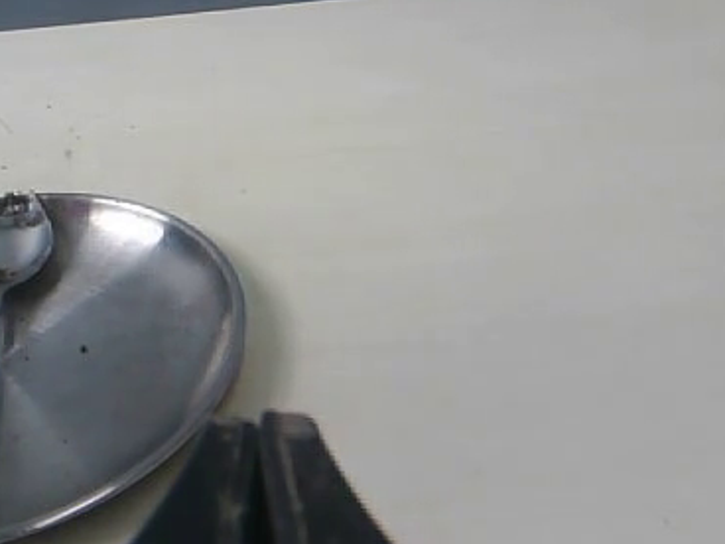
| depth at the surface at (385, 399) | 377mm |
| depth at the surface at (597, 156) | 508mm |
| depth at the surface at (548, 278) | 433mm |
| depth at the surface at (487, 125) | 536mm |
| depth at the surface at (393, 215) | 471mm |
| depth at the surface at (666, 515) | 336mm |
